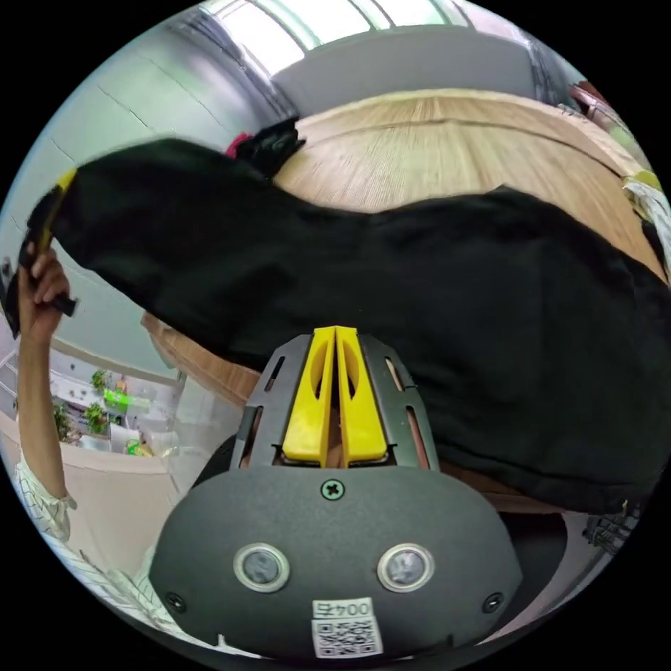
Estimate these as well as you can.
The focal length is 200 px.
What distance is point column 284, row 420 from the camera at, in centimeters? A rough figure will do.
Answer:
The camera is 7 cm from point column 284, row 420.
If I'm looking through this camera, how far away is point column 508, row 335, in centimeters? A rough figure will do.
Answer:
Maybe 12 cm.
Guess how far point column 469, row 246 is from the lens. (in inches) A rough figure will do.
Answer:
It's about 7 in away.
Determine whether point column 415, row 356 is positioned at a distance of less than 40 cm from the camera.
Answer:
yes
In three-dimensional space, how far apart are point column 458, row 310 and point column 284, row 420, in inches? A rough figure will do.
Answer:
My estimate is 6 in.
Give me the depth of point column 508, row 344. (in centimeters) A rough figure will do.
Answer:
Maybe 12 cm.
